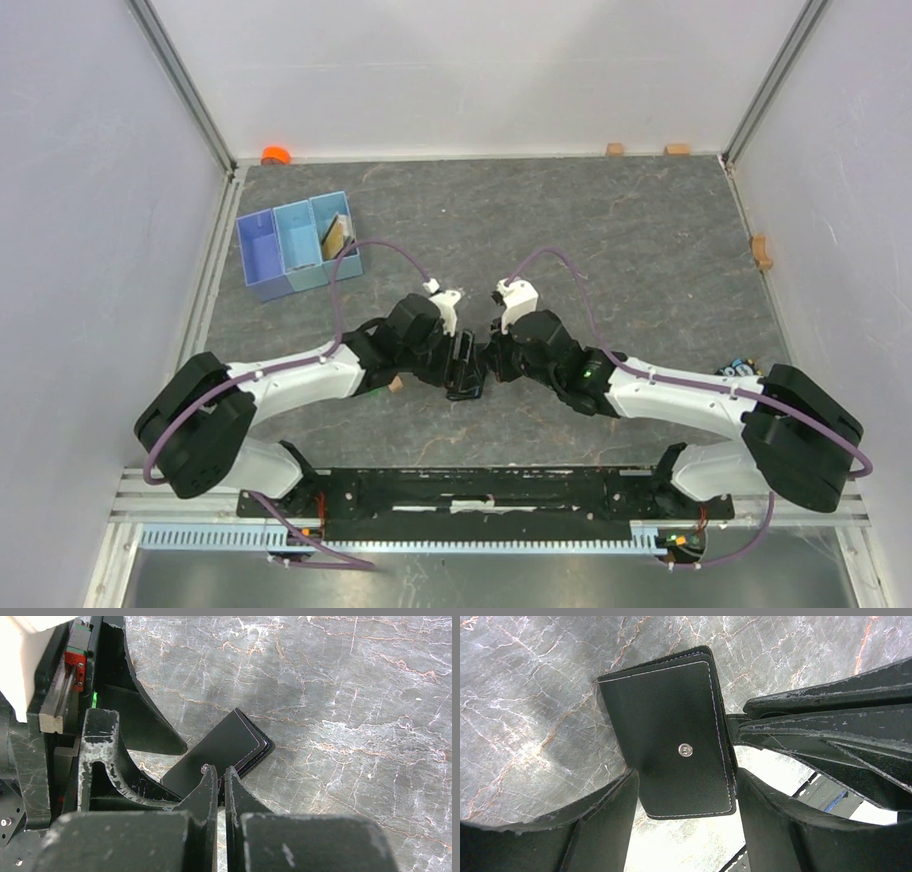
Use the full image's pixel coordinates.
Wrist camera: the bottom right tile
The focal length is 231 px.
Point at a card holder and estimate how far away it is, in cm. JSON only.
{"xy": [668, 723], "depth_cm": 13.4}
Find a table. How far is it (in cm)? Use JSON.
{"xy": [524, 696], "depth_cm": 13.5}
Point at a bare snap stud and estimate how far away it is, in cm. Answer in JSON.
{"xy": [685, 750], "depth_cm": 13.8}
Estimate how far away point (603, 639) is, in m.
0.148
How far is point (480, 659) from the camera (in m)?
0.123
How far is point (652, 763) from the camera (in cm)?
14.8
